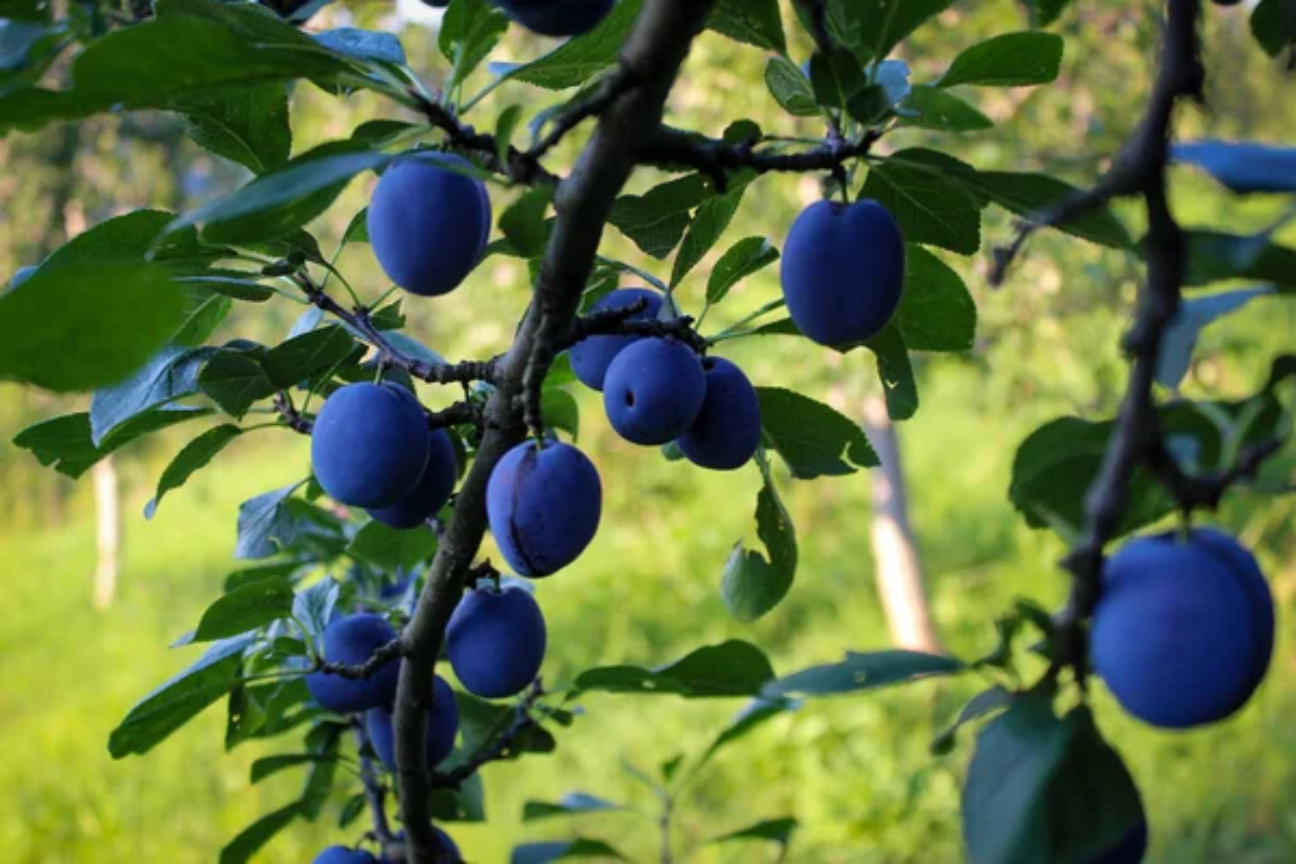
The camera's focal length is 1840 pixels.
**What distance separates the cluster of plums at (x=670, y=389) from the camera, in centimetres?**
Roughly 54.9 centimetres.

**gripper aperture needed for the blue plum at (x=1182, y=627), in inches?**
Probably around 1.6 inches.

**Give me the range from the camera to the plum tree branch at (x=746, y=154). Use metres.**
Maybe 0.509 metres.

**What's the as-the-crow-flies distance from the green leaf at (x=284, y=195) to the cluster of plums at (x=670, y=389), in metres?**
They're about 0.144 metres apart.

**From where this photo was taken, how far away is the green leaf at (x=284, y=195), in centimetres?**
45.1 centimetres or so.

